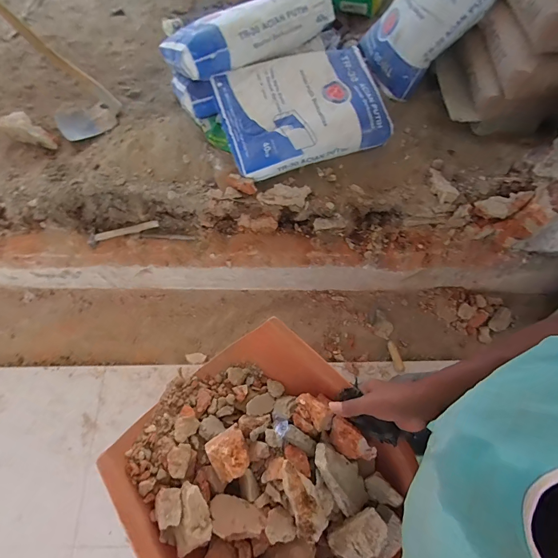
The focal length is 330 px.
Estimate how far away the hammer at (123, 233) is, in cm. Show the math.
Opposite edges: (88, 241), (159, 222)
Actual size parallel to the image plane ≈ 28.5 cm
Apparent size = √((159 − 88)² + (241 − 222)²) = 73 px
Depth = focal length × actual size / apparent size = 330 × 28.5 / 73 = 128.8 cm
